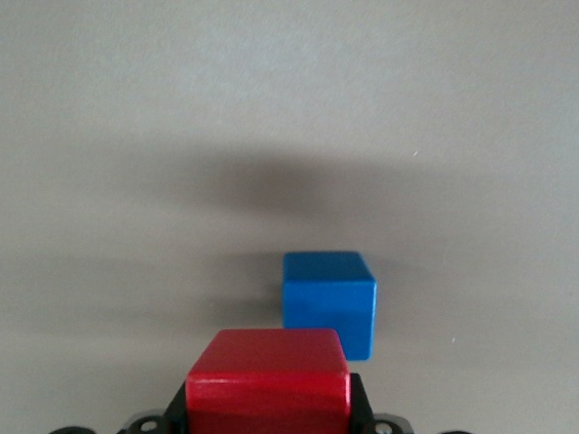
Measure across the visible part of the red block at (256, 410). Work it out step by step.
True size ~ 5.1 cm
Opposite edges: (188, 410), (349, 410)
Size in pixels = 349 - 188 = 161 px
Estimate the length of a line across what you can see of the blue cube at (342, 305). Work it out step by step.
True size ~ 4.9 cm
Opposite edges: (282, 305), (375, 305)
Size in pixels = 375 - 282 = 93 px
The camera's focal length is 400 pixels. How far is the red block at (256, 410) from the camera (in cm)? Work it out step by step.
Depth = focal length * true size / size in pixels = 400 * 5.1 / 161 = 12.7 cm
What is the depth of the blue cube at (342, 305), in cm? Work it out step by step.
Depth = focal length * true size / size in pixels = 400 * 4.9 / 93 = 21.1 cm
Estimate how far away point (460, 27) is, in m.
0.216
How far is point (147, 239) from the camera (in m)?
0.245
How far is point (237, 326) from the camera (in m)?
0.267
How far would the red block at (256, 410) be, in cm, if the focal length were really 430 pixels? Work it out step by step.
Depth = focal length * true size / size in pixels = 430 * 5.1 / 161 = 13.6 cm
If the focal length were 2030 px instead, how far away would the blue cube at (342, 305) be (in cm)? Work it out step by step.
Depth = focal length * true size / size in pixels = 2030 * 4.9 / 93 = 107.0 cm
